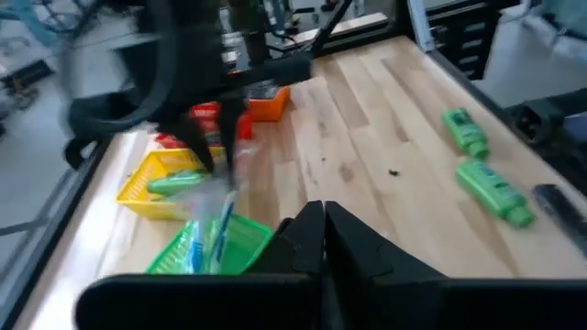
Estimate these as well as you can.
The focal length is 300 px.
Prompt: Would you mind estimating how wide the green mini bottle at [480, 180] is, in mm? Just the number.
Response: 38

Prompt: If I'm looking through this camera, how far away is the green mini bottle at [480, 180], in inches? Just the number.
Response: 15

